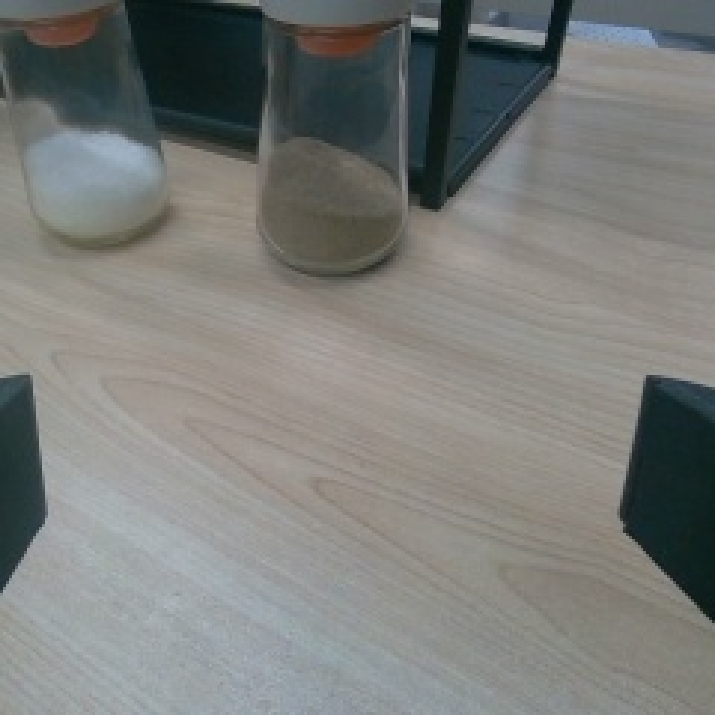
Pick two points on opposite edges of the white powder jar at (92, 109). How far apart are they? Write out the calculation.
Physical size: about 5.7 cm
Edges: (12, 133), (143, 94)
Size in pixels = sqrt((143 - 12)^2 + (133 - 94)^2) = 137 px
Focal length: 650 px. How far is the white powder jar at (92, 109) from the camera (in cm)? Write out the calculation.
Depth = focal length * physical size / size in pixels = 650 * 5.7 / 137 = 27.0 cm
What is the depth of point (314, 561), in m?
0.178
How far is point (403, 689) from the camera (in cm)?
15.3
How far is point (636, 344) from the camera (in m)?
0.236
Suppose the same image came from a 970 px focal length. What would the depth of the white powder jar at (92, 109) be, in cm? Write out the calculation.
Depth = focal length * physical size / size in pixels = 970 * 5.7 / 137 = 40.4 cm
